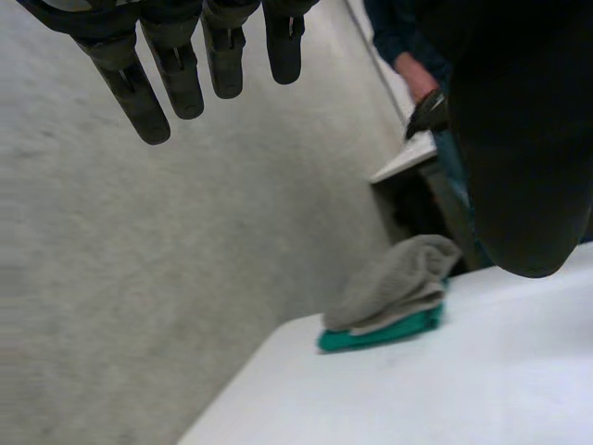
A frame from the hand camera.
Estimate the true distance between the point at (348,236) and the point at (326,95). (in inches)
28.2 inches

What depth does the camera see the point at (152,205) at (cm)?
77.5 centimetres

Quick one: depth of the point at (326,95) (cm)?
170.0 centimetres

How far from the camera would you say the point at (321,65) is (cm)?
177.6 centimetres

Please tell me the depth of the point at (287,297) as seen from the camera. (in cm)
101.2 centimetres

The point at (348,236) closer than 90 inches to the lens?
yes

